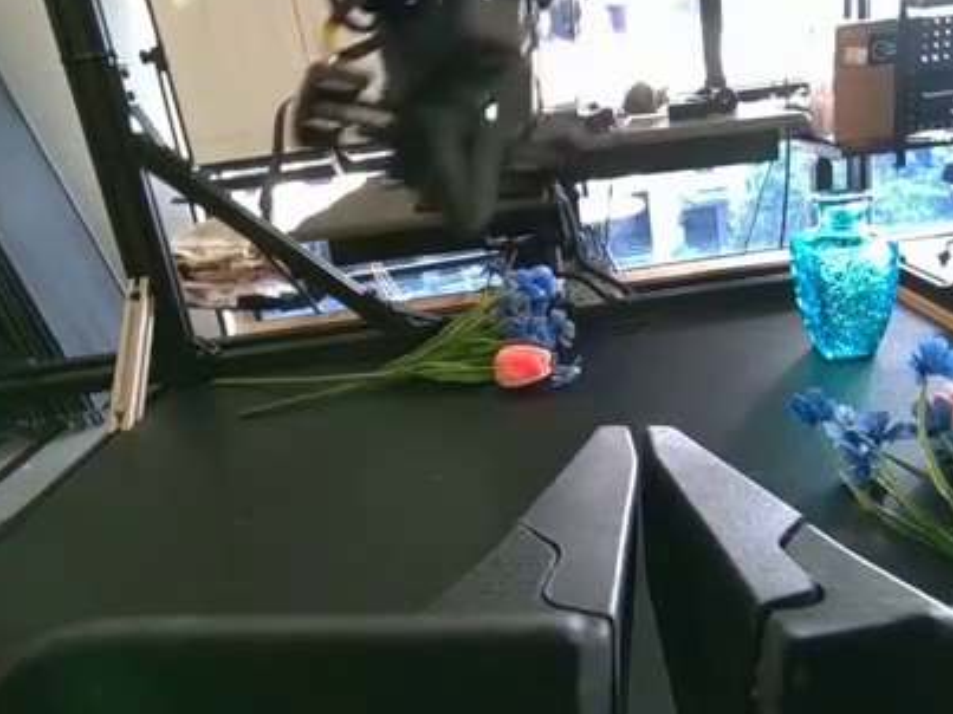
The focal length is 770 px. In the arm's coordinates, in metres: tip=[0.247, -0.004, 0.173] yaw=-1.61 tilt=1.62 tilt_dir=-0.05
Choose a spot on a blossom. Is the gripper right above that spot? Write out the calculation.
Blossom: at (937, 360)
Spot straight below the gripper: below the image
Error right in the image ≈ 0.190 m
Error up in the image ≈ 0.317 m
Image right, in the arm's axes = (cos(yaw), sin(yaw)) = (cos(-1.61), sin(-1.61)) = (-0.039, -0.999)
Image up, in the arm's axes = (-sin(yaw), cos(yaw)) = (0.999, -0.039)
Move = error right × image right + error up × image up = 0.190 × (-0.039, -0.999) + 0.317 × (0.999, -0.039) = (0.309, -0.202) m
New position = tip + move = (0.247, -0.004) + (0.309, -0.202) = (0.556, -0.206) m
Distance to move = √(0.309² + (-0.202)²) = 0.369 m
Lined up (within 0.02 m)? 0.369 ≥ 0.02, so no
